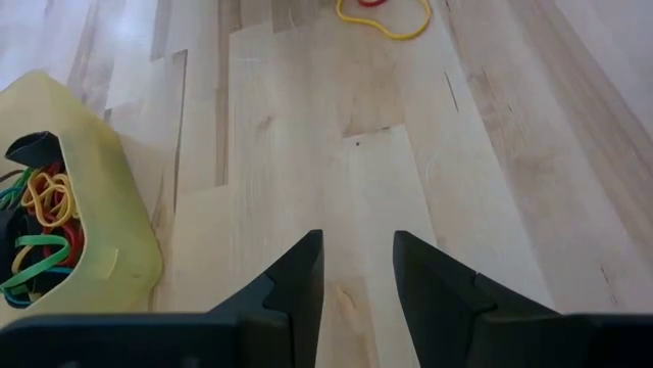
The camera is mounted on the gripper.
Along the gripper's pointing direction, would the shallow yellow plastic bin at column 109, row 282 lie beyond a 4.1 centimetres advance? Reply YES or NO.
=> YES
Where is the shallow yellow plastic bin left-right relative to the gripper fingers, and how far? Round it. Spell it out.
=> thirteen centimetres left
